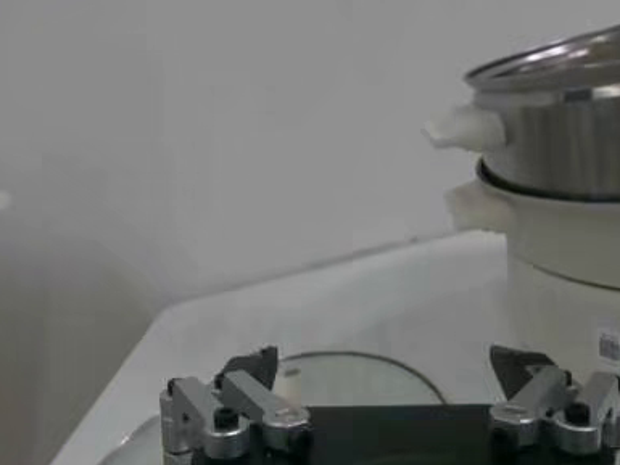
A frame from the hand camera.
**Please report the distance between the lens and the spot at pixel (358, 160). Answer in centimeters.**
Somewhere near 67.6 cm.

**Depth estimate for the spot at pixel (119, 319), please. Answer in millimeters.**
It's 776 mm away.

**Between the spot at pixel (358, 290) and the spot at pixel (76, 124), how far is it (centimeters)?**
Roughly 41.3 cm.

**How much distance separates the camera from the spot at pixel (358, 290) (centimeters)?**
Depth: 61.5 cm.

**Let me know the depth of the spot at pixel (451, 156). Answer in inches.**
26.1 in or so.

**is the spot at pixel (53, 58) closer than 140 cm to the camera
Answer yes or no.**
Yes.

